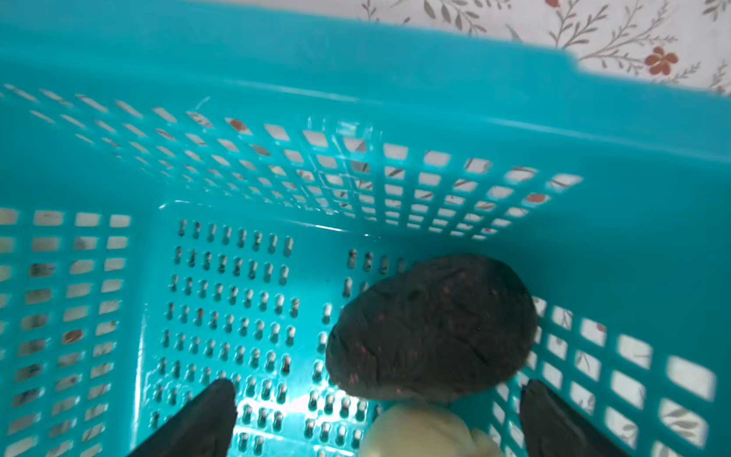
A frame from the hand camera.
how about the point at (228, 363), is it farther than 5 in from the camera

yes

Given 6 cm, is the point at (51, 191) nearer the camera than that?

no

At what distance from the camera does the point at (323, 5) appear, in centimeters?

Around 16.6 cm.

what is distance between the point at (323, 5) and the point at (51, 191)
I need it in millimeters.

My estimate is 156 mm.

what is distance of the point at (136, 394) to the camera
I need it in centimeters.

It's 18.5 cm away.

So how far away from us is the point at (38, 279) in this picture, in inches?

Around 5.8 in.

